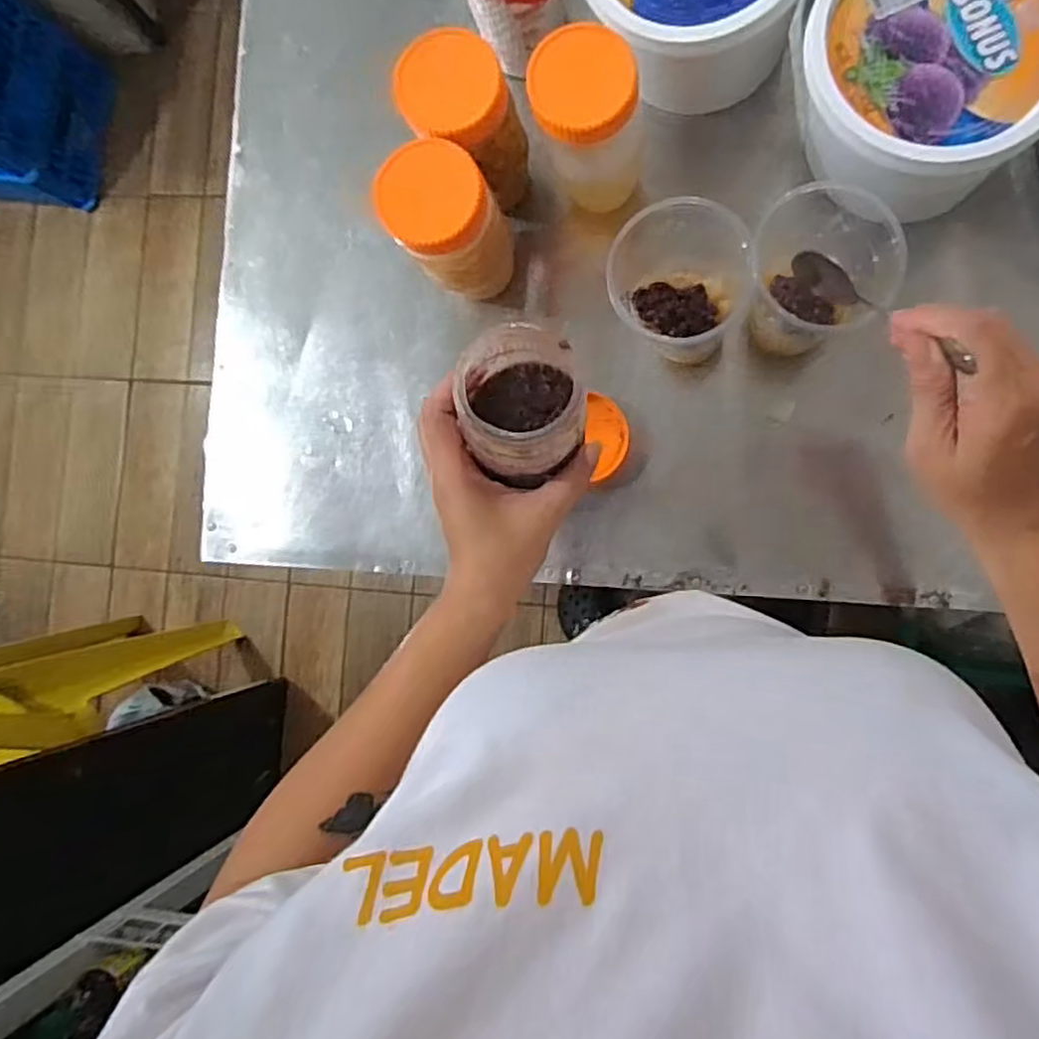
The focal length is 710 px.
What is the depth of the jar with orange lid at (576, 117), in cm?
50.3
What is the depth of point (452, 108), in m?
0.480
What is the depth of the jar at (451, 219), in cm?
50.9
